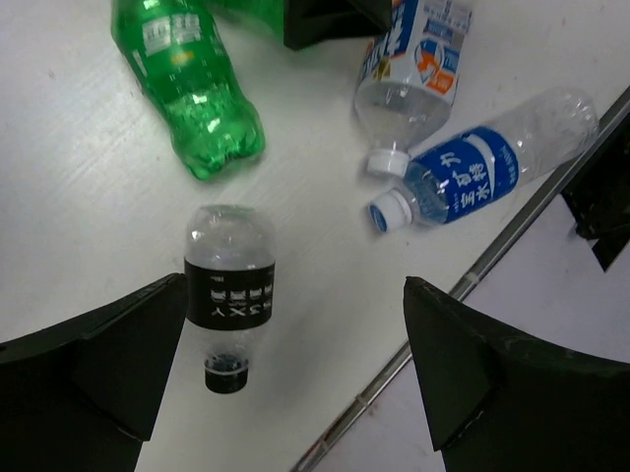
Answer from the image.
If the black label at [228, 300] were turned to face the blue label at [473, 181], would it be facing to the left or right in the photo?

right

When adding a border on one side to centre the green bottle at [167, 38], which side gets the border, right or left?

left

If I stand where the camera is, which way do I move my hand to go from the blue label at [473, 181] to the green bottle at [167, 38], left or right?

left

A caption banner slides in from one edge of the photo. From which edge, bottom or top, must it come to cover the green bottle at [167, 38] before the black label at [228, 300]?

top

